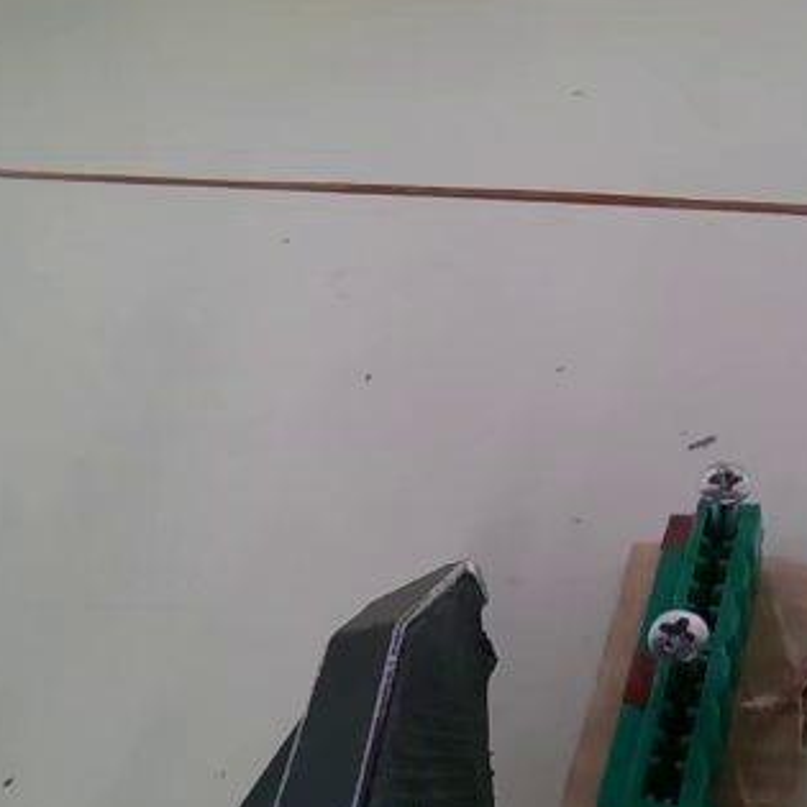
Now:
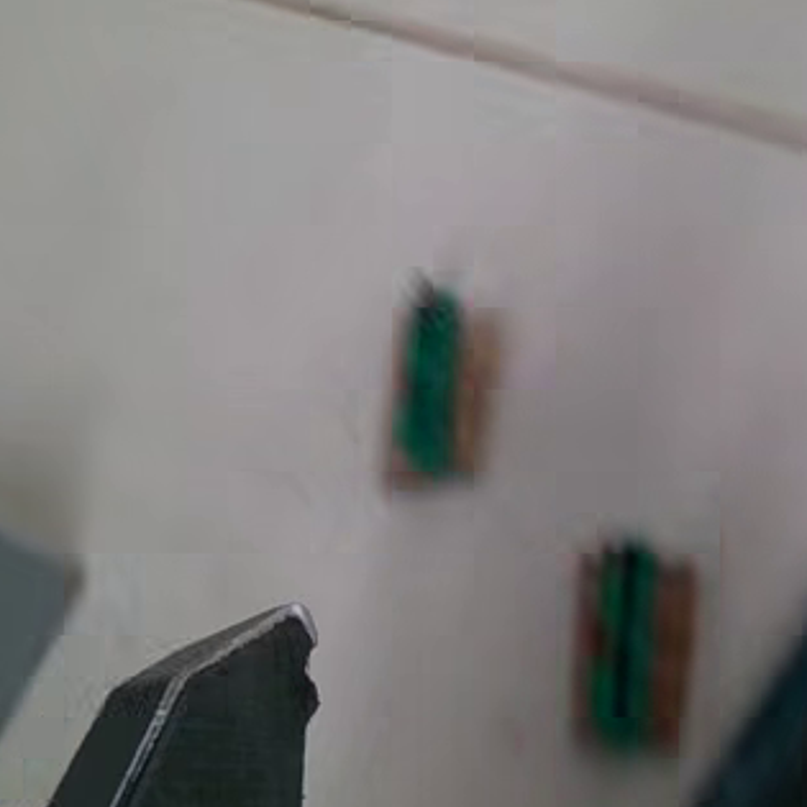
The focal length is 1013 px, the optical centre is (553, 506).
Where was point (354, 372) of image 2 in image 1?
hidden
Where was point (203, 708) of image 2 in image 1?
on the gripper
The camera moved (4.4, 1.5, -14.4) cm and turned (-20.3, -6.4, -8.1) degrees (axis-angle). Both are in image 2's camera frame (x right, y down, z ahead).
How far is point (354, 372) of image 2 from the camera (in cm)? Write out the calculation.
In image 1: hidden, so can't triangulate
Depth by eye ≈ 25.1 cm
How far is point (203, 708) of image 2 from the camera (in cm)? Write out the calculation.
In image 1: it moves with the camera, so can't triangulate
Depth by eye ≈ 8.1 cm
